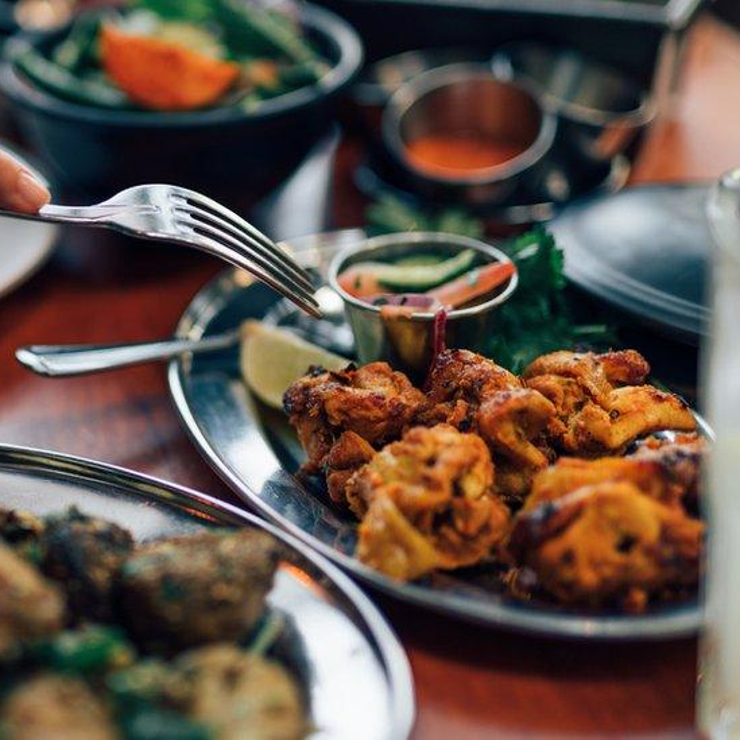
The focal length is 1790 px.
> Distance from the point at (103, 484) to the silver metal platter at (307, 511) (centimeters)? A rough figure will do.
approx. 6 cm
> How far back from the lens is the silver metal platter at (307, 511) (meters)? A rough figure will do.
approx. 0.55 m
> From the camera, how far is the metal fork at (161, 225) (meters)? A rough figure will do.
approx. 0.59 m
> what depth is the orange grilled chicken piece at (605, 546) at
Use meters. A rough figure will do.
approx. 0.49 m
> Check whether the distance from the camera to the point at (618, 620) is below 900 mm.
yes
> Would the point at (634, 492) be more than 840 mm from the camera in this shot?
no
